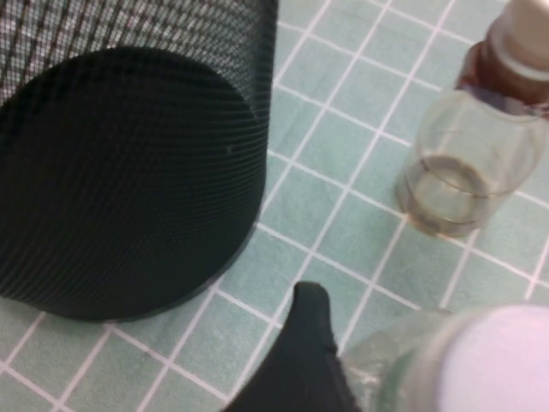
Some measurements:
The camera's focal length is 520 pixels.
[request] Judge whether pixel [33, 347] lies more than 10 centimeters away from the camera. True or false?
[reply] True
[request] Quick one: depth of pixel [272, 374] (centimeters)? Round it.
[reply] 8 centimeters, roughly.
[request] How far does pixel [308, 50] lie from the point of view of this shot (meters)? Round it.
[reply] Depth: 0.36 meters.
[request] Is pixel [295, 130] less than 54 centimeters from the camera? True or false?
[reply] True
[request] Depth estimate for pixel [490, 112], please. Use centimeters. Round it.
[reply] Its depth is about 21 centimeters.
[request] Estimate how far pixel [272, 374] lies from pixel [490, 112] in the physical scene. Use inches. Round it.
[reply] 7 inches
